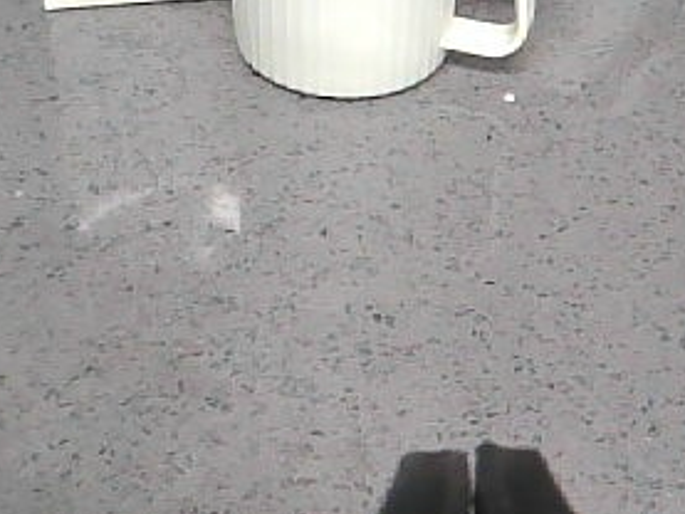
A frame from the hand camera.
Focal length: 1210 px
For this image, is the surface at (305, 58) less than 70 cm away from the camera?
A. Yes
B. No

A.

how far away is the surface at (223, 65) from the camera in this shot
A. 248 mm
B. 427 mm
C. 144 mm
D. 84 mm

B.

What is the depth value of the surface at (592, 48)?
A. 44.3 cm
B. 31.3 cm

A.

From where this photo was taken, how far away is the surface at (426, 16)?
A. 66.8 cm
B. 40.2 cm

B.

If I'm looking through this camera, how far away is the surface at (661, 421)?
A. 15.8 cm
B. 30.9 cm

B.

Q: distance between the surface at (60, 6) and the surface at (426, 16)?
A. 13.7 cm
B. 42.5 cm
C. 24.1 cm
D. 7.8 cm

A.

